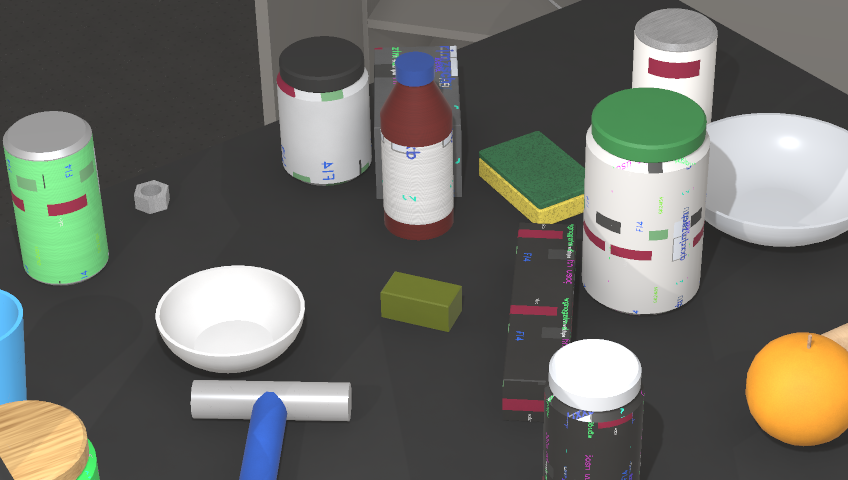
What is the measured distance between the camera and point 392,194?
5.146ft

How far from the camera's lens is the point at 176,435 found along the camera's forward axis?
4.593ft

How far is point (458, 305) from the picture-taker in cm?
149.6

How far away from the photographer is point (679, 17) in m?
1.62

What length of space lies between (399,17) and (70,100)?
108.4cm

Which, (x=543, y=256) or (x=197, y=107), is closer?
(x=543, y=256)

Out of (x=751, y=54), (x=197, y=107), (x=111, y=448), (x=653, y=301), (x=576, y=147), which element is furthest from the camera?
(x=197, y=107)

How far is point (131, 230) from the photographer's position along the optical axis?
1603mm

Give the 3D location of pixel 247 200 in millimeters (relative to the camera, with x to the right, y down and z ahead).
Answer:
(-144, -32, 1634)

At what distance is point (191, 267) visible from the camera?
156.1cm

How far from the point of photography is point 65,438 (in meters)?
1.17

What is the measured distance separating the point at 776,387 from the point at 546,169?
1.134ft

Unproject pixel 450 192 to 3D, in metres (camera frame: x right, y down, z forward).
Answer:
(0.021, -0.037, 1.578)

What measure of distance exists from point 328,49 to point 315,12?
707 mm

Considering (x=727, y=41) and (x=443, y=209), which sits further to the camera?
(x=727, y=41)

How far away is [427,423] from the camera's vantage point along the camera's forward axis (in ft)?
4.61

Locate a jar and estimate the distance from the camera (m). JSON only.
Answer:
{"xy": [593, 413], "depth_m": 1.267}

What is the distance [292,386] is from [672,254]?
0.968 ft
